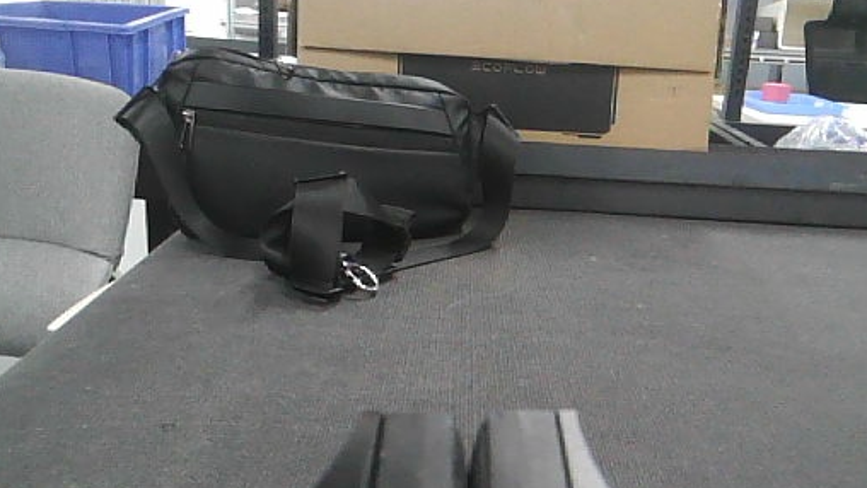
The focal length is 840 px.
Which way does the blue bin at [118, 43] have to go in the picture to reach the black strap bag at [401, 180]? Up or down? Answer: down
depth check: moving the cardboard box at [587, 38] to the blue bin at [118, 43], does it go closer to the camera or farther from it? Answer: farther
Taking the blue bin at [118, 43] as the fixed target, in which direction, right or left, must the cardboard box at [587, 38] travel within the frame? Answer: left
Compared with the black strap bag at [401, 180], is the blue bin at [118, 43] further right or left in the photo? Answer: left
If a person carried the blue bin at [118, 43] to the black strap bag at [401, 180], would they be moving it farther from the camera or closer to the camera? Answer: closer
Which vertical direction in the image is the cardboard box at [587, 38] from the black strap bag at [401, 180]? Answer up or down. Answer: up
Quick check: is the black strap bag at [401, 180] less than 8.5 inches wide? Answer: nope
